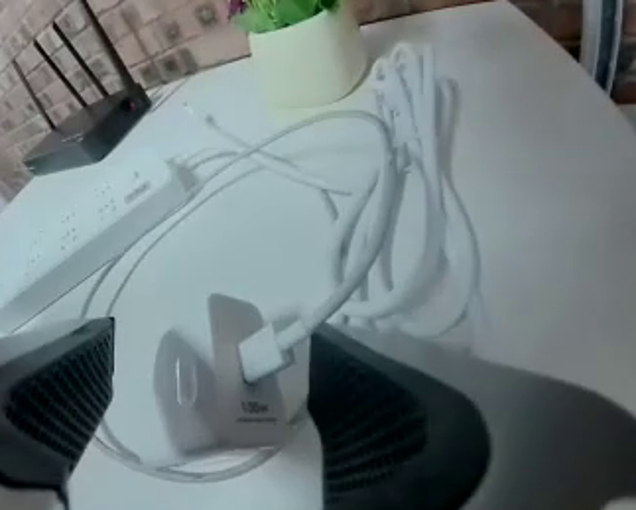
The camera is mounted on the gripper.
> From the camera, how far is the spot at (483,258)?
Approx. 142 millimetres.
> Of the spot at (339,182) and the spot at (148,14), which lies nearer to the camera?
The spot at (339,182).
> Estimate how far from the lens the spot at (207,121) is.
Approx. 298 millimetres.
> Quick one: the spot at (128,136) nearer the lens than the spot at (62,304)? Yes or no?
No.
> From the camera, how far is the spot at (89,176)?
Approx. 302 millimetres.
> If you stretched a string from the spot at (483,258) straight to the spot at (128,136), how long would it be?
Approx. 431 millimetres.
